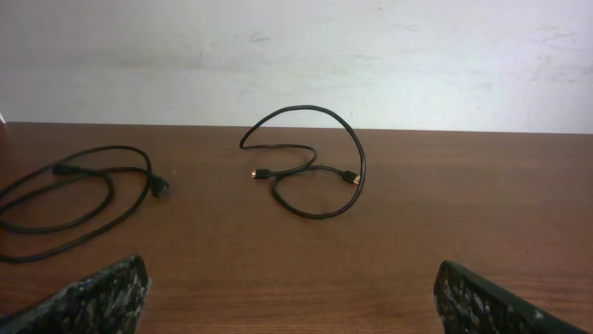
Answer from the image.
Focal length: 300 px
What's farther from the viewpoint: the spot at (404,277) or the spot at (219,39)? -> spot at (219,39)
I want to know how far the spot at (219,39) is from the spot at (297,122). (Unit: centimeters) Digits only. -> 21.4
Work out how far the spot at (182,211) is from the camera's viewpoint. (Unit: centimeters) Digits only. -> 38.2
Given 30 cm, is the spot at (342,71) nearer the camera than that? -> no
More than 81 cm between the camera and the spot at (297,122)? -> no
Assess if the spot at (541,239) is at a larger distance from the camera than the spot at (141,136). -> no
